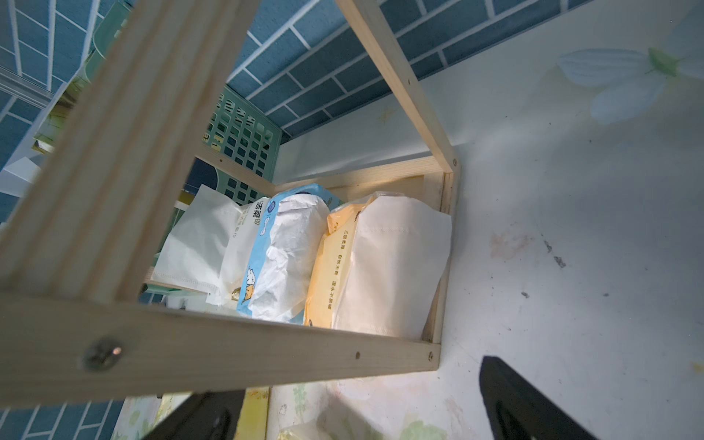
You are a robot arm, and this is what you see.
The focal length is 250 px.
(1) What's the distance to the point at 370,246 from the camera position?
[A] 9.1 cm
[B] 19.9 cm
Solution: B
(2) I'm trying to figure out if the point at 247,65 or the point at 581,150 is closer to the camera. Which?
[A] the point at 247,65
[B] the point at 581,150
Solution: B
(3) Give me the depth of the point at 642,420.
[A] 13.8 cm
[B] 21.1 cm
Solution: A
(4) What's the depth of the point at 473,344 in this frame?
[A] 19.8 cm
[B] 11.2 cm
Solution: A
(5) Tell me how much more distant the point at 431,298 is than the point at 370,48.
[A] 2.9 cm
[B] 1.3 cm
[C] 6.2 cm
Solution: C
